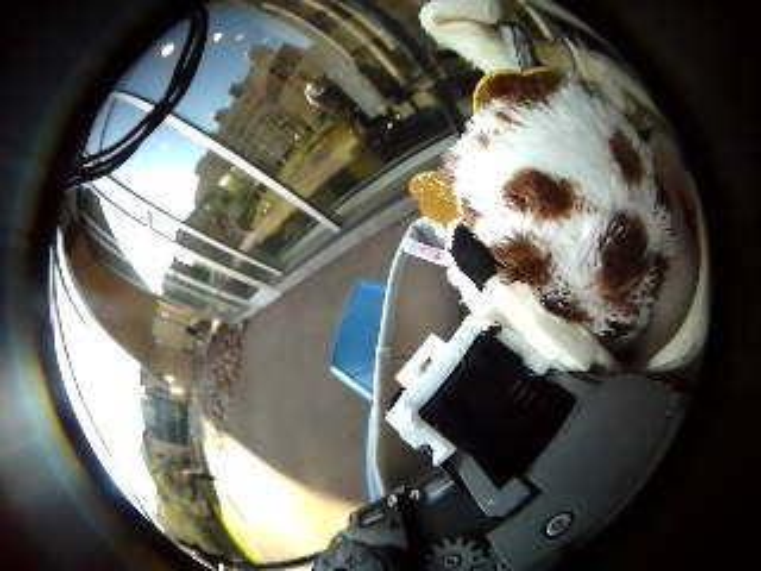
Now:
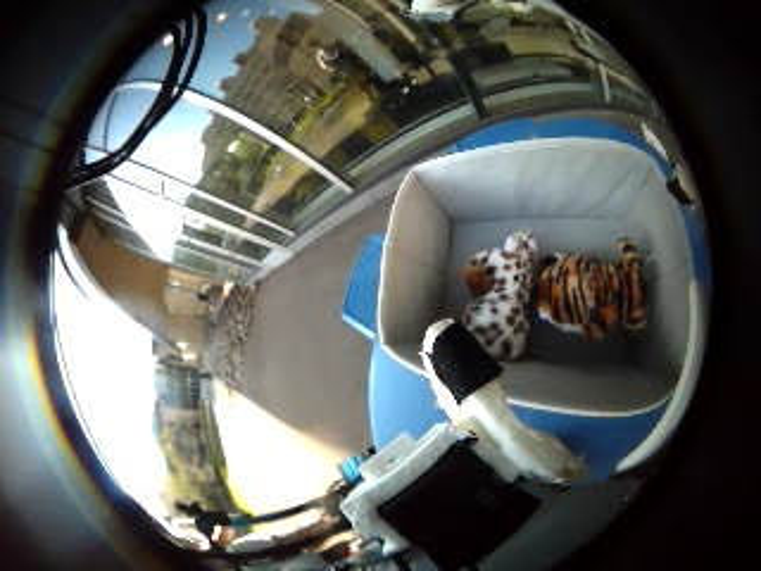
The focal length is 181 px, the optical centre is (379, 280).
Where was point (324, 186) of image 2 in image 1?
[310, 225]
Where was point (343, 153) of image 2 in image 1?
[330, 191]
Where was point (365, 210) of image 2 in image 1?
[352, 250]
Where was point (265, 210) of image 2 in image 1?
[252, 248]
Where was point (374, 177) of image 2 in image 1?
[360, 215]
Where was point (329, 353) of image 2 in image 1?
[320, 401]
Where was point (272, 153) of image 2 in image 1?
[261, 189]
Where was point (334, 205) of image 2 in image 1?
[321, 245]
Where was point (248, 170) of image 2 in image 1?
[238, 205]
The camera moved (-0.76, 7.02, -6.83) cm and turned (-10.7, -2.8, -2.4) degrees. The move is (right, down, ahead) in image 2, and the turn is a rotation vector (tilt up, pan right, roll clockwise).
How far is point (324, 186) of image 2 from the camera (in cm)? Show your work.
Same point in image 1: (310, 225)
Lens distortion: too large to triangulate
Depth ≈ 163.4 cm
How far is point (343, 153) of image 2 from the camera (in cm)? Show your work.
Same point in image 1: (330, 191)
Lens distortion: too large to triangulate
Depth ≈ 132.8 cm
